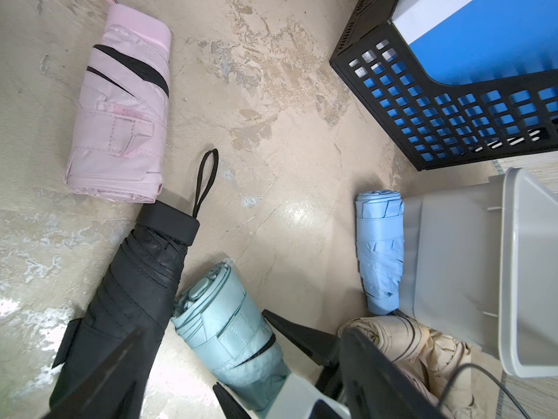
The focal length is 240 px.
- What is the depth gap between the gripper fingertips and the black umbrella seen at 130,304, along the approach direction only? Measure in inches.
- 3 in
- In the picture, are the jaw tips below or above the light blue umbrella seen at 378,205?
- below
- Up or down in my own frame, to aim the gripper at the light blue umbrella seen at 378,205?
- down
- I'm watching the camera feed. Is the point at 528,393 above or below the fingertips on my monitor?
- below
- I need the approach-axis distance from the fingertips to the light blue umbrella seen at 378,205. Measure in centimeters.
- 23 cm
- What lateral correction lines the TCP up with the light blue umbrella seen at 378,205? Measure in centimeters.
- right 18 cm
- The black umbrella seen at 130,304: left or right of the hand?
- left
